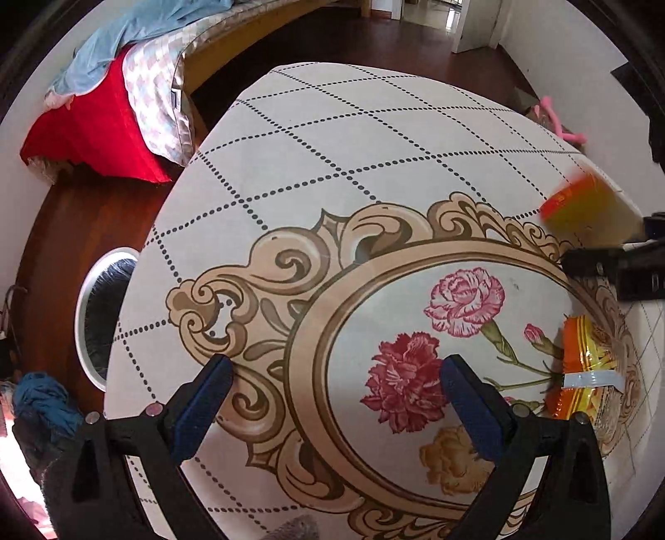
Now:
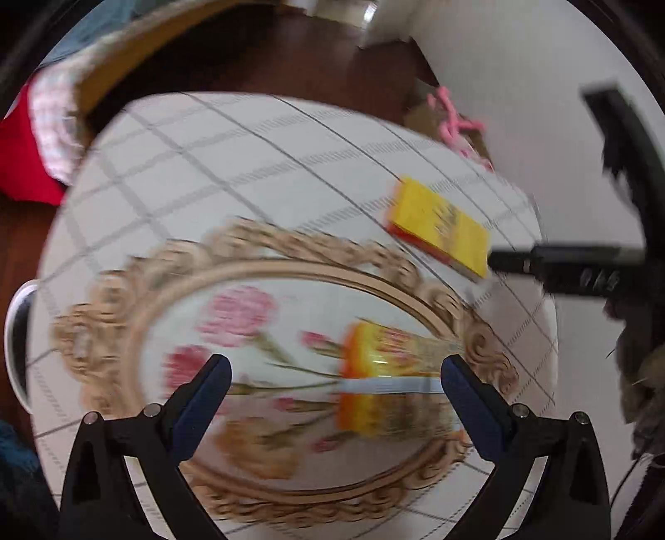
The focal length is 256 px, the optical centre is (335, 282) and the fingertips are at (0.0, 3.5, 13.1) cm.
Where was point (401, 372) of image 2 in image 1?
[610, 365]
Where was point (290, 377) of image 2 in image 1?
[512, 374]
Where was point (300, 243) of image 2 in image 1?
[517, 231]
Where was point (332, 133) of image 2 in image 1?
[508, 127]
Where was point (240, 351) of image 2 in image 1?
[472, 343]
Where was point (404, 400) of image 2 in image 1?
[607, 393]
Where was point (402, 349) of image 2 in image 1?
[607, 344]
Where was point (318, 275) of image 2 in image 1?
[534, 266]
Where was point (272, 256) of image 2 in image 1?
[496, 240]
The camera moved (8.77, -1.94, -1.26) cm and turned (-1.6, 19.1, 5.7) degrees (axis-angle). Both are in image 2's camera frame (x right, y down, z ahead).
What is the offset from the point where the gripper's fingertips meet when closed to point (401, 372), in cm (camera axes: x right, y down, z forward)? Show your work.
In image 1: (610, 365)
Lens distortion: too large to triangulate
Depth by eye ≈ 13.2 cm
Right of the camera ≈ 3.6 cm
Down from the camera ≈ 5.0 cm
From the fingertips = (right, down, depth) - fingertips = (3.6, 5.0, 13.2) - (0.0, 3.5, 13.1) = (3.6, 1.5, 0.1) cm
Between the fingers? maybe
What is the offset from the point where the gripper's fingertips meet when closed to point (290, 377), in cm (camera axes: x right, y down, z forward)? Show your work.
In image 1: (512, 374)
Lens distortion: too large to triangulate
Depth by eye ≈ 14.8 cm
Right of the camera ≈ -2.8 cm
Down from the camera ≈ 5.9 cm
From the fingertips = (right, down, depth) - fingertips = (-2.8, 5.9, 14.8) - (0.0, 3.5, 13.1) = (-2.8, 2.4, 1.7) cm
Between the fingers? no
